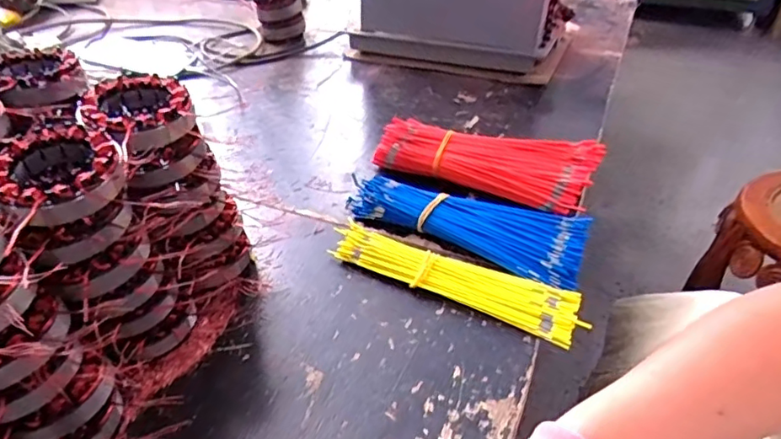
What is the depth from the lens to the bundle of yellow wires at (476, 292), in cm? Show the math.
Edge pixels: (337, 243), (591, 327)
True size parallel to the image plane ≈ 26.1 cm
Apparent size = √((591 − 337)² + (327 − 243)²) = 268 px
Focal length ≈ 570 px
Distance = focal length × true size ÷ apparent size = 570 × 26.1 ÷ 268 = 55.5 cm
